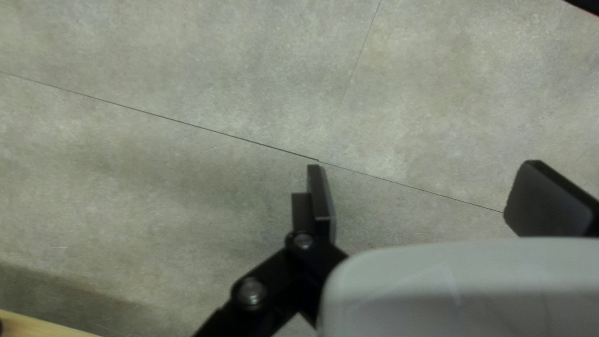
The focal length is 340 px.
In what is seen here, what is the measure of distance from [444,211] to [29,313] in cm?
41.8

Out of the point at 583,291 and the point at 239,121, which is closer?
the point at 583,291

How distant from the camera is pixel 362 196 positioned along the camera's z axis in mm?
298

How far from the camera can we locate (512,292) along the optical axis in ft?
0.228

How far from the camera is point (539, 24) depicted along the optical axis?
0.791 ft

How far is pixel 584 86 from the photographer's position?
26.5 centimetres

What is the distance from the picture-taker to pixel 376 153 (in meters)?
0.280

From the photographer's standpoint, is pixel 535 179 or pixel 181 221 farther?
pixel 181 221

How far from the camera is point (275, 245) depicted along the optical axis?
0.316 metres

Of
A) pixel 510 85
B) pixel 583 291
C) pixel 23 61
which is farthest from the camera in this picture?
pixel 510 85

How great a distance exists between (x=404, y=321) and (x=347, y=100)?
210 mm

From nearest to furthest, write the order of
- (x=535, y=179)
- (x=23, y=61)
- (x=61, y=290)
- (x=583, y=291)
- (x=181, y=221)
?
(x=583, y=291) < (x=535, y=179) < (x=23, y=61) < (x=181, y=221) < (x=61, y=290)

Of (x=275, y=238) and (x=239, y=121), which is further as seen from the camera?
(x=275, y=238)

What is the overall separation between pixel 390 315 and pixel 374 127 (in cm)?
21.6

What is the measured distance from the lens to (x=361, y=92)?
0.256 metres

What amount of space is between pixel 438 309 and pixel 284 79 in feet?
0.681

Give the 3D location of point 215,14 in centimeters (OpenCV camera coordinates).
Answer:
(-5.5, -10.5, 22.5)

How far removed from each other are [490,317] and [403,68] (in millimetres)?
216

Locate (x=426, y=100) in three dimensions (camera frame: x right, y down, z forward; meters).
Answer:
(0.101, -0.055, 0.262)

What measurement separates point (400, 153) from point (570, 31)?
148 mm

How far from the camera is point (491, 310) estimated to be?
6.6cm

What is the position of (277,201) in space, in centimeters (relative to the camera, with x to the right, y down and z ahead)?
(-1.8, 2.7, 29.5)

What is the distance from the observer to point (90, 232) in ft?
0.972
